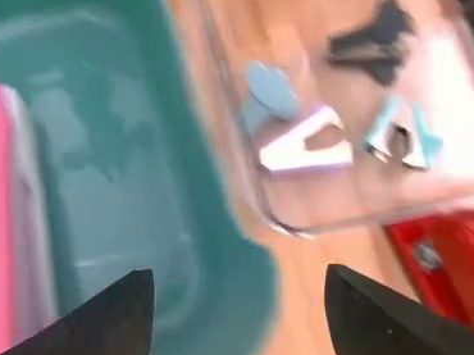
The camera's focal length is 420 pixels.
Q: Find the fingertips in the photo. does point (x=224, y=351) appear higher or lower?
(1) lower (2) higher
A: 1
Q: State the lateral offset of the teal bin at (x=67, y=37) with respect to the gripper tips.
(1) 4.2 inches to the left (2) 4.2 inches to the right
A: 1
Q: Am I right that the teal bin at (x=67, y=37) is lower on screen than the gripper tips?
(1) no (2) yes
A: 1
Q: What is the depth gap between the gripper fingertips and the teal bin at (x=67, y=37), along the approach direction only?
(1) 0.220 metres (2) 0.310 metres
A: 1
